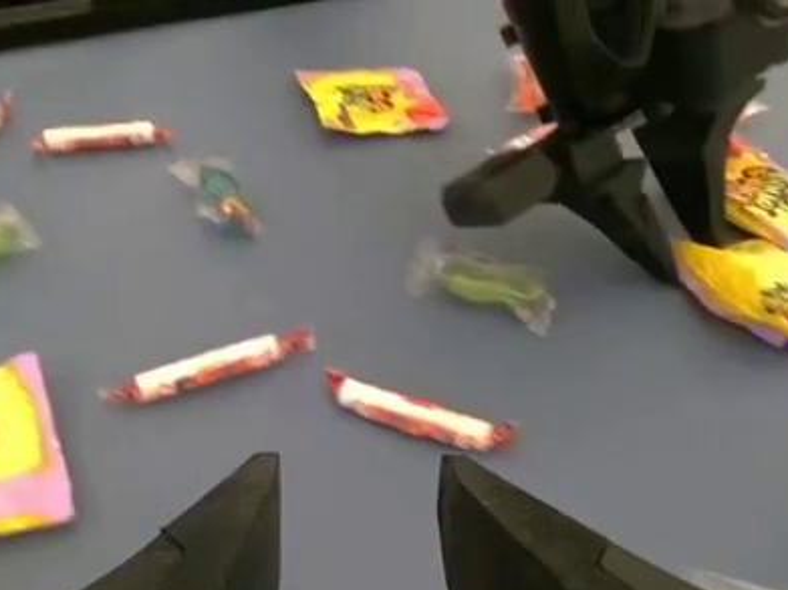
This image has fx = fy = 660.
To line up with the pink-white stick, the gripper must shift right.
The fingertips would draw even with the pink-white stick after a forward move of 0.15 m.
